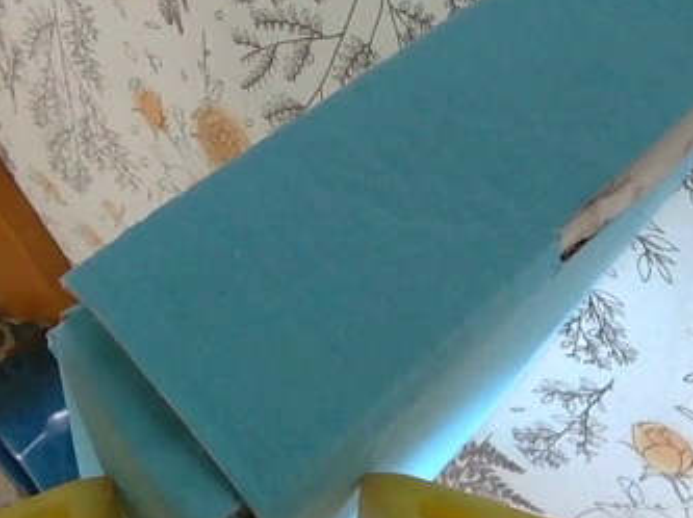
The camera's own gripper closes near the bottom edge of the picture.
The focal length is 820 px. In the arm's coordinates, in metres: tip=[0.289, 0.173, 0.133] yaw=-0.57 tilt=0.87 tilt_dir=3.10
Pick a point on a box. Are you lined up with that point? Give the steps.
Box: pixel (306, 327)
Where the gripper would land, going straight down: (247, 516)
Gap right in the picture ≈ -0.001 m
Gap up in the picture ≈ 0.026 m
Picture right, in the arm's axes = (cos(yaw), sin(yaw)) = (cos(-0.57), sin(-0.57)) = (0.842, -0.540)
Picture up, in the arm's axes = (-sin(yaw), cos(yaw)) = (0.540, 0.842)
Move = gap right · picture right + gap up · picture up = -0.001 · (0.842, -0.540) + 0.026 · (0.540, 0.842) = (0.013, 0.022) m
New position = tip + move = (0.289, 0.173) + (0.013, 0.022) = (0.302, 0.195) m
Length of the move = √(0.013² + 0.022²) = 0.026 m
Lined up (within 0.02 m)? 0.026 ≥ 0.02, so no
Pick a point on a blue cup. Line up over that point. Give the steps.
Blue cup: pixel (11, 406)
Where the gripper would land, going straight down: (247, 516)
Gap right in the picture ≈ -0.226 m
Gap up in the picture ≈ -0.318 m (measured parallel to the ground, though from here the point appears above the landing spot)
Picture right, in the arm's axes = (cos(yaw), sin(yaw)) = (cos(-0.57), sin(-0.57)) = (0.842, -0.540)
Picture up, in the arm's axes = (-sin(yaw), cos(yaw)) = (0.540, 0.842)
Move = gap right · picture right + gap up · picture up = -0.226 · (0.842, -0.540) + (-0.318) · (0.540, 0.842) = (-0.362, -0.146) m
New position = tip + move = (0.289, 0.173) + (-0.362, -0.146) = (-0.073, 0.027) m
Length of the move = √((-0.362)² + (-0.146)²) = 0.390 m
Lined up before moving (within 0.02 m)? 0.390 ≥ 0.02, so no
